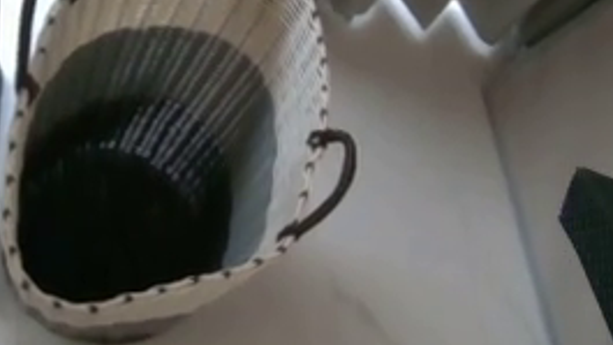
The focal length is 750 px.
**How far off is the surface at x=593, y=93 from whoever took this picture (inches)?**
65.9

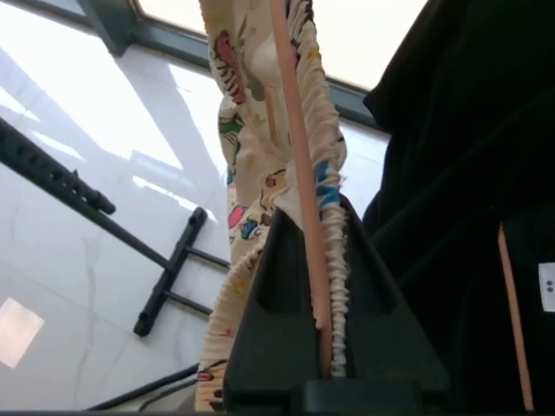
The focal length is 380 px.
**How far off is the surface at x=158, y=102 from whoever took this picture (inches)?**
43.0

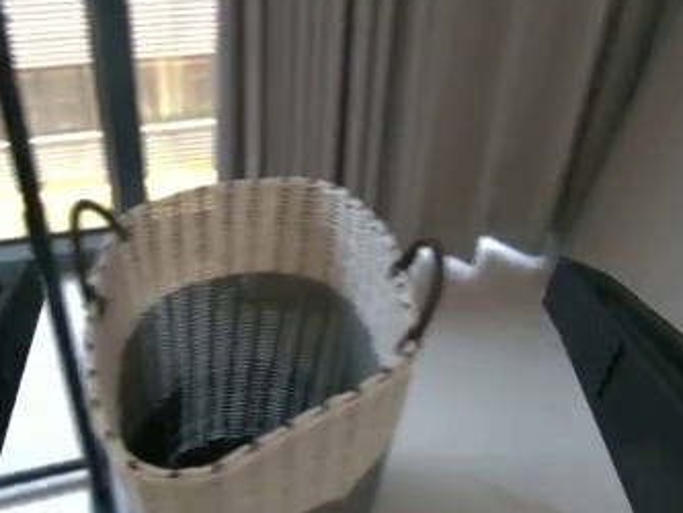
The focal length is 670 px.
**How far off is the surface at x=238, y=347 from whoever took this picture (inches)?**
45.3

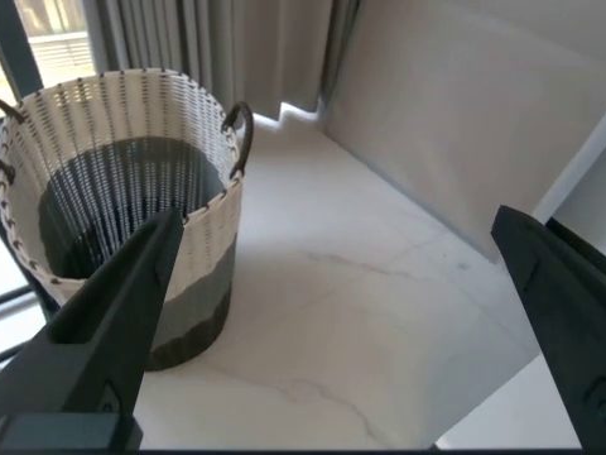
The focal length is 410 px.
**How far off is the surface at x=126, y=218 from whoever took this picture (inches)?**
42.4

